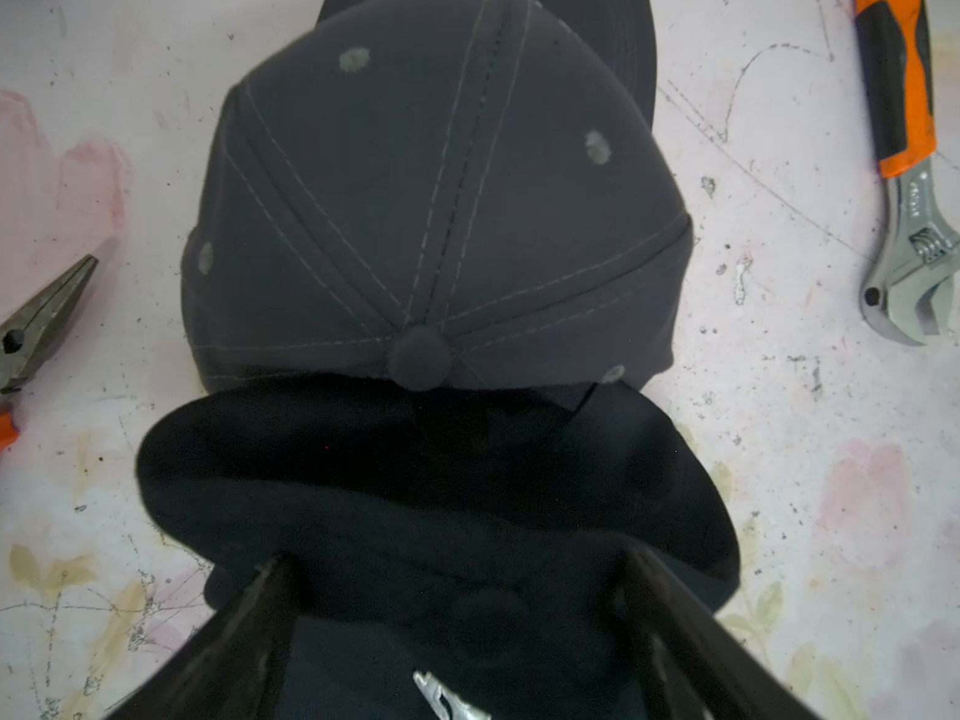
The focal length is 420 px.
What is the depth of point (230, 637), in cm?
7.1
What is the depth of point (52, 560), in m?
0.191
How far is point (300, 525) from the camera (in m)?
0.085
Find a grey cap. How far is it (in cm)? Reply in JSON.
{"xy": [440, 230], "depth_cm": 9.3}
